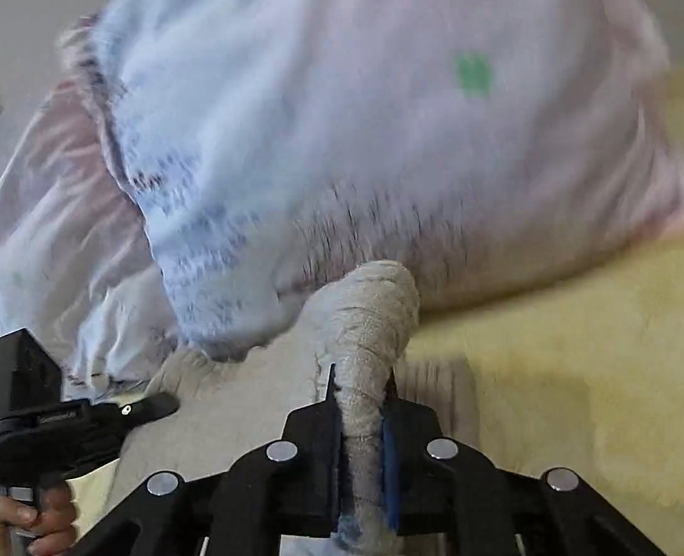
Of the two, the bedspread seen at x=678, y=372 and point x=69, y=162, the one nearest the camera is the bedspread seen at x=678, y=372.
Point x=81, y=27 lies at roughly 11.4 inches from the camera.
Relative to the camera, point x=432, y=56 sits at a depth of 6.7 inches.
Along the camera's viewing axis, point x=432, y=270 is 8.5 inches out.
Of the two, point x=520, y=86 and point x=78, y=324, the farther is point x=78, y=324.
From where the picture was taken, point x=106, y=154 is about 12.5 inches away.
